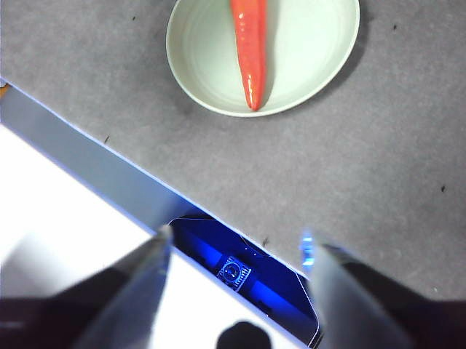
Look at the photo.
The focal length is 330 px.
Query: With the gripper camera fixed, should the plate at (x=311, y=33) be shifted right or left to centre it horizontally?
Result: Left.
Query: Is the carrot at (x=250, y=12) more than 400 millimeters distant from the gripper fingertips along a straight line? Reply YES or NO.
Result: NO.
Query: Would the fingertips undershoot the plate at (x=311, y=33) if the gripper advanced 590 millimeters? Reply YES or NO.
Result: NO.
